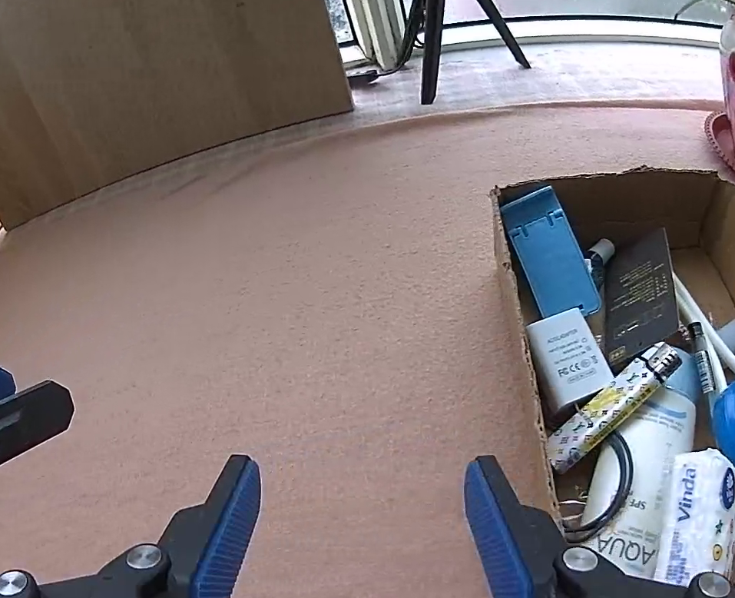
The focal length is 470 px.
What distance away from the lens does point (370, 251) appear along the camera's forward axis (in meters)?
0.344

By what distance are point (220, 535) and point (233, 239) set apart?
0.337m

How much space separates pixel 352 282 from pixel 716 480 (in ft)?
0.830

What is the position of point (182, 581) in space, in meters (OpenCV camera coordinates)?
(-0.032, 0.047, 0.066)

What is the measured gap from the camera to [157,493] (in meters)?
0.257

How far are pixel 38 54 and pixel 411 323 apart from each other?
0.541 metres

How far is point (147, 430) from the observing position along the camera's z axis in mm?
289

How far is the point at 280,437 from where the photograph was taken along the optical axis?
0.266 m

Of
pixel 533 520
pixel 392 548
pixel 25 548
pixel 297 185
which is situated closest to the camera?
pixel 533 520

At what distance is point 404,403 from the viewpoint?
0.263 m

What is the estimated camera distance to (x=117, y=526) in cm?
24.7

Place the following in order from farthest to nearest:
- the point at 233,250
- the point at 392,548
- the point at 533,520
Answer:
the point at 233,250
the point at 392,548
the point at 533,520

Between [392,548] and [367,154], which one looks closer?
[392,548]

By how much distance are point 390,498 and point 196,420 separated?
137 millimetres

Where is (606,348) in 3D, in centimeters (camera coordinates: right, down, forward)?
(13.0, 2.5, 23.5)

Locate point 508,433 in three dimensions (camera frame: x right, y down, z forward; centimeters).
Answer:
(7.5, 7.0, 23.7)

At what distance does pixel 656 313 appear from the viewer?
213 mm

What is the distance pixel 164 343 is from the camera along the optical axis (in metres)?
0.335

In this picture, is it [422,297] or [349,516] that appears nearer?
[349,516]

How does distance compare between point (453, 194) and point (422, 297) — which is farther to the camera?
point (453, 194)

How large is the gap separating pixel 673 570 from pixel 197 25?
0.570 meters

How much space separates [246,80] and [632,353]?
45.1 cm

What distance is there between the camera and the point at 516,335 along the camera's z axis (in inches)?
9.19
